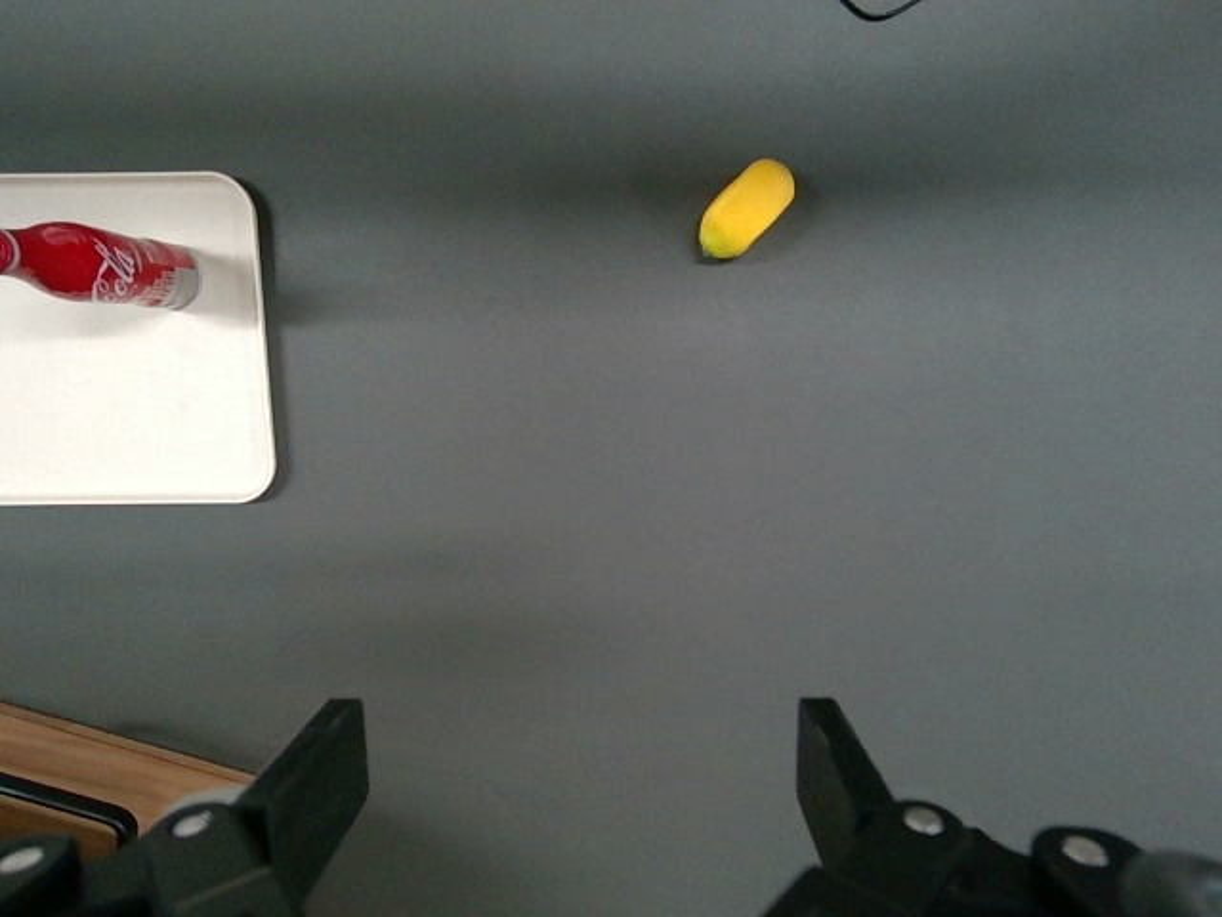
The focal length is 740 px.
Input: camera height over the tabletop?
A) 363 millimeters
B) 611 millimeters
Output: B
